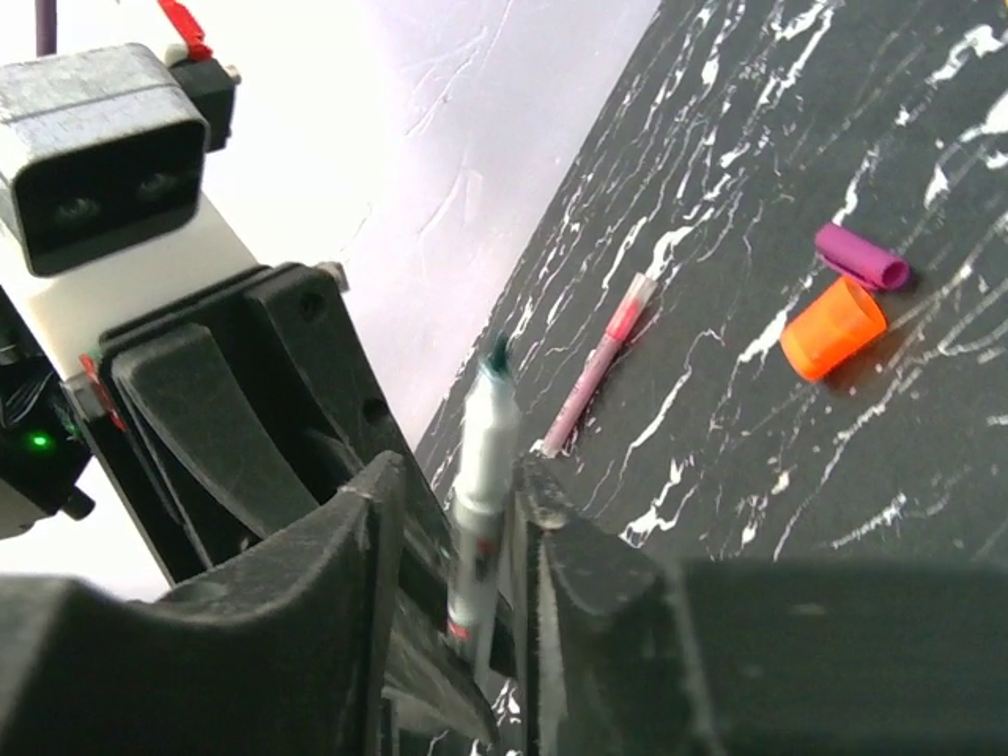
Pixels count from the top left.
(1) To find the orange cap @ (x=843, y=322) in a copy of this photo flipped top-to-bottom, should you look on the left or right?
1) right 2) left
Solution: 1
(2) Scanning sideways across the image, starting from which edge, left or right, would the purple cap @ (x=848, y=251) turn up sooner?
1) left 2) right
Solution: 2
